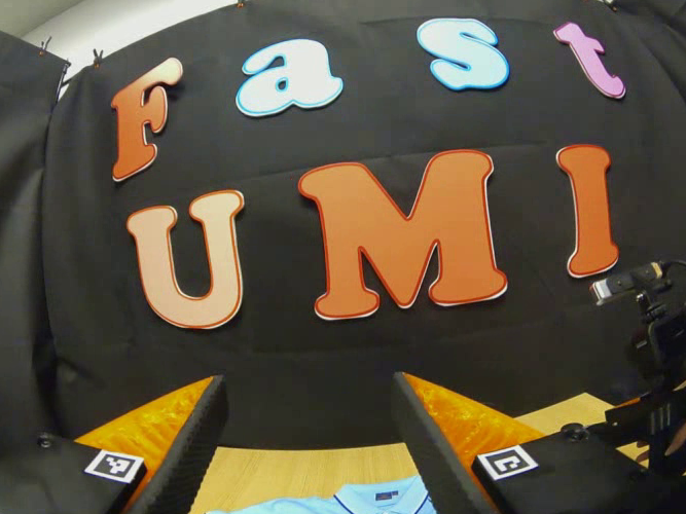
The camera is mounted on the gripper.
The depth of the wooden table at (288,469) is 56 centimetres.
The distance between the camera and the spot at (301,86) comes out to 64 centimetres.
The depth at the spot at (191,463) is 8 centimetres.
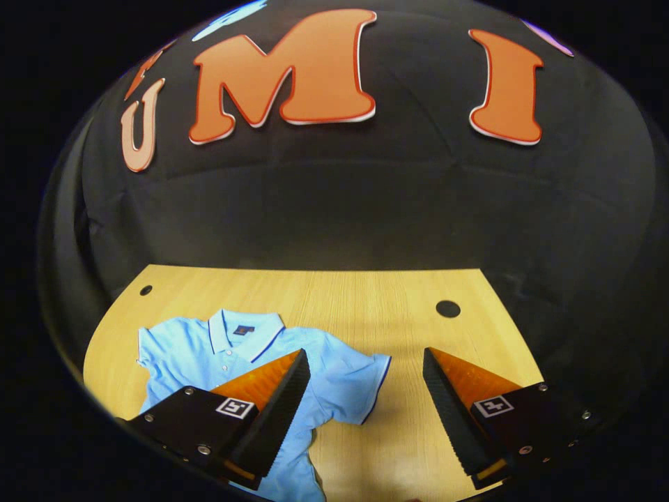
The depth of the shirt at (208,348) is 34 centimetres.
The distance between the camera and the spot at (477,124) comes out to 24 centimetres.
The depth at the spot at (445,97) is 23 centimetres.
